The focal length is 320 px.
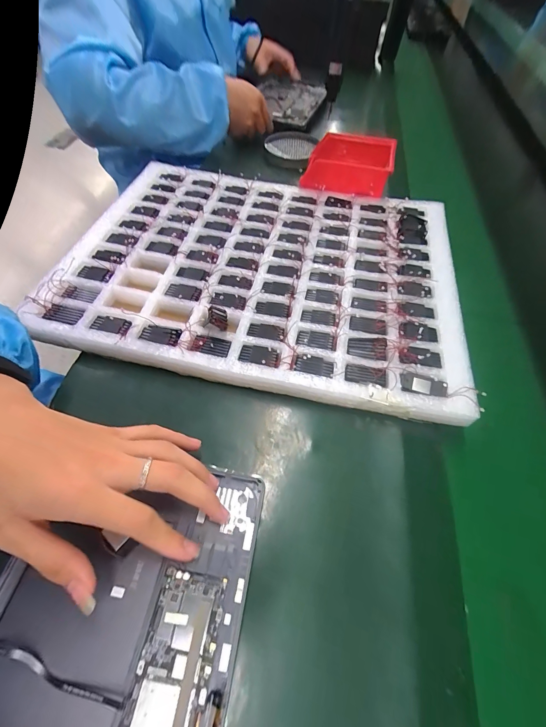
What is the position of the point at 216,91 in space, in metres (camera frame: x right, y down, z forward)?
(-0.101, -0.487, 0.565)

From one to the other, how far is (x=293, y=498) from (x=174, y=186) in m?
0.495

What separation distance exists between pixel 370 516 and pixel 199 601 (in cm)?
14.8

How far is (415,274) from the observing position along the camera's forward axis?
0.407 m

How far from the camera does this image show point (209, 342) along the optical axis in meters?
0.332

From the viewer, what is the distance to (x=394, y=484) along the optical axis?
0.937ft

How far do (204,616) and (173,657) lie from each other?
2.6 cm

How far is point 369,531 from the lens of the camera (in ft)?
0.871

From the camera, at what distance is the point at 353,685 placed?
0.218m

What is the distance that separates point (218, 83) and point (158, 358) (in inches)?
21.77

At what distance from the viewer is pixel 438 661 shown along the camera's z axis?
0.220 m

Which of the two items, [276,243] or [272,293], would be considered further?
[276,243]

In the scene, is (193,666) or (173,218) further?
(173,218)

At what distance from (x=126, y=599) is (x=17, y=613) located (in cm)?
7.0

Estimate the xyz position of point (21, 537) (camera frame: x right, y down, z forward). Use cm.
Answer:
(-15.0, 10.4, 18.9)

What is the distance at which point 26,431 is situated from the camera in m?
0.209

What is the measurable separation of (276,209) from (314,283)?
17.3 centimetres

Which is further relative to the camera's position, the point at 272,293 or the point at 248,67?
the point at 248,67

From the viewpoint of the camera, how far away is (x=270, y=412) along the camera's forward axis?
319 millimetres

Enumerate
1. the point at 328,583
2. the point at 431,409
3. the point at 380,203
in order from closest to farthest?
the point at 328,583 < the point at 431,409 < the point at 380,203

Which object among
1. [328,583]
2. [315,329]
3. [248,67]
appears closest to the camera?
[328,583]

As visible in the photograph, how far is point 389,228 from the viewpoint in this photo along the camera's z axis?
470mm

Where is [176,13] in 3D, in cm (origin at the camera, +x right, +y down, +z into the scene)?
(-17.6, -64.2, 57.9)
